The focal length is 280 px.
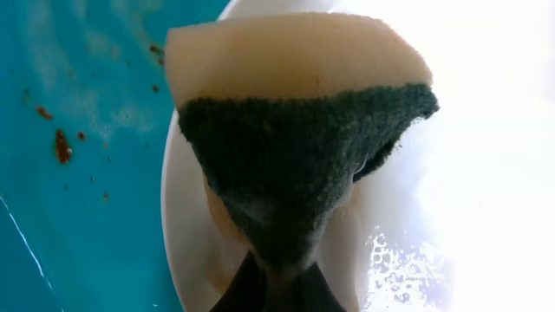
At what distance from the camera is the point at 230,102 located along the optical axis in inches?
3.09

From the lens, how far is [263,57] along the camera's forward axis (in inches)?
3.14

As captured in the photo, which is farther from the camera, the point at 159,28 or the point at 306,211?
the point at 159,28

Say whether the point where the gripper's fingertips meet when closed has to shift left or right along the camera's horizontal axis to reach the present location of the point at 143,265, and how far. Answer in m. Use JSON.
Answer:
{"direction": "left", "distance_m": 0.054}

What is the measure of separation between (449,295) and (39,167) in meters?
0.164

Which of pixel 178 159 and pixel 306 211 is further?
pixel 178 159

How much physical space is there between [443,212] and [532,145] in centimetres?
3.4

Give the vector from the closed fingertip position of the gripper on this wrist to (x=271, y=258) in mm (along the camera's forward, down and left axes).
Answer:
(-19, -6, 1)

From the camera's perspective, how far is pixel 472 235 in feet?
0.304

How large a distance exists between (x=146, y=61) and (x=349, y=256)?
102 millimetres

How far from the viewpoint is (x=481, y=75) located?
86mm

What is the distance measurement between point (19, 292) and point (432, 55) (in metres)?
0.180

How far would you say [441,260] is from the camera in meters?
0.095

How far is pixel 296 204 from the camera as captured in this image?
0.240 ft

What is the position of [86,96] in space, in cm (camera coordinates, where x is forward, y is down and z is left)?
(10.8, -2.3, 7.4)

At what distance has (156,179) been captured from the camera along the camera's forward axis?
109 mm

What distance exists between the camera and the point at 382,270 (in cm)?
9.8

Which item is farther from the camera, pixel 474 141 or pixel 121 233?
pixel 121 233

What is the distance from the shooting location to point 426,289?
0.097m

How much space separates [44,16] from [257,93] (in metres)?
0.094

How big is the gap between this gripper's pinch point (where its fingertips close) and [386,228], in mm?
39

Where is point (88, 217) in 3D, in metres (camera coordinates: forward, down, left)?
(0.115, 0.025, 0.078)

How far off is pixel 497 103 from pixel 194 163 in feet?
0.325

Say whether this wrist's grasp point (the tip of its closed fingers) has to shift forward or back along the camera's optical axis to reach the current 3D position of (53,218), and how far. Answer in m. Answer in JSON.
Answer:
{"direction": "forward", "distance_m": 0.022}

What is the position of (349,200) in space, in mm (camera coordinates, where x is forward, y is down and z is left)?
(96, 15, -24)
